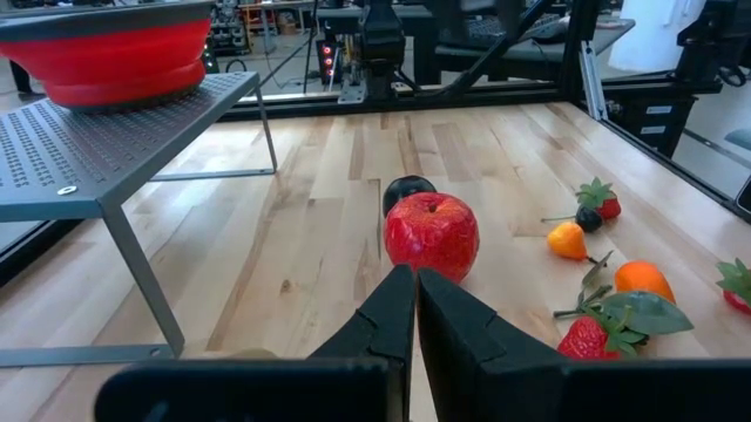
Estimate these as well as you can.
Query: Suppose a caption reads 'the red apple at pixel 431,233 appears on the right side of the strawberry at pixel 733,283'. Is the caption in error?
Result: yes
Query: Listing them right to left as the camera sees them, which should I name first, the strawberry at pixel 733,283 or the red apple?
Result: the strawberry
